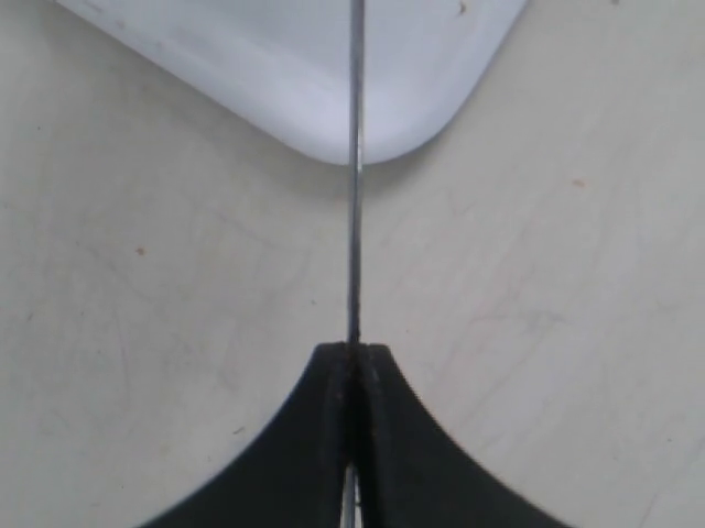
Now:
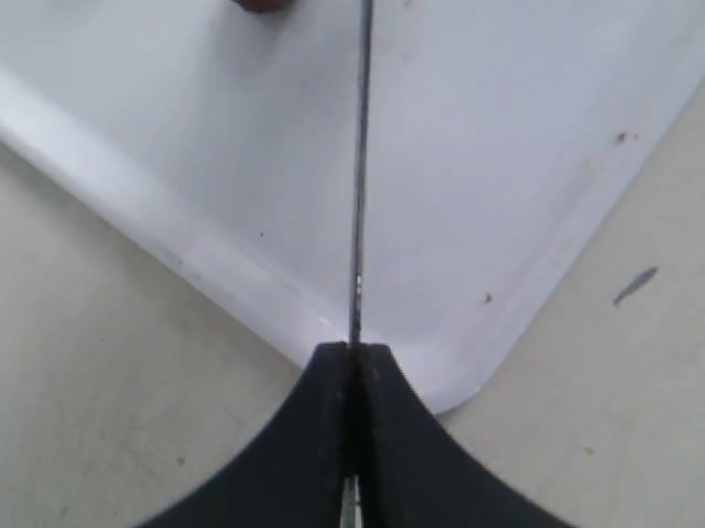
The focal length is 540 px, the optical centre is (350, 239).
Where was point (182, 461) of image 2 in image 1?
[141, 251]
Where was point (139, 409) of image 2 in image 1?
[87, 201]
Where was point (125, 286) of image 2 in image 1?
[49, 63]
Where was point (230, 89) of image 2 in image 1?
out of view
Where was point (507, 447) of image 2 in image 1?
[484, 191]
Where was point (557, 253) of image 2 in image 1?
out of view
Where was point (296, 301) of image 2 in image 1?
[238, 49]
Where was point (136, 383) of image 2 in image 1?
[79, 173]
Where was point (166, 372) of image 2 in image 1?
[109, 156]
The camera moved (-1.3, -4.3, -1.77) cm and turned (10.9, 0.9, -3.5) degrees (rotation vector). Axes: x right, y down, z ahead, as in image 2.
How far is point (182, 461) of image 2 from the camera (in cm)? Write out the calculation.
Match in image 1: (141, 251)
Lens distortion: small
With the camera's turn undone = (141, 251) rotated by (-10.9, -0.9, 3.5) degrees = (123, 342)
Shift in y = 342 − 461 = -119 px
Pixels from centre = 342 − 239 = 103 px
Depth = (focal length × move down − pixels from centre × move ahead) ÷ shift = (540 × (-4.3) − 103 × (-1.77)) ÷ (-119) = (-2322 − (-182.31)) ÷ (-119) = -2139.69 ÷ (-119) = 18.0 cm
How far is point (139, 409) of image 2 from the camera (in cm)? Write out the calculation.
Match in image 1: (87, 201)
Lens distortion: small
With the camera's turn undone = (87, 201) rotated by (-10.9, -0.9, 3.5) degrees = (76, 288)
Shift in y = 288 − 409 = -121 px
Pixels from centre = 288 − 239 = 49 px
Depth = (focal length × move down − pixels from centre × move ahead) ÷ shift = (540 × (-4.3) − 49 × (-1.77)) ÷ (-121) = (-2322 − (-86.73)) ÷ (-121) = -2235.27 ÷ (-121) = 18.5 cm
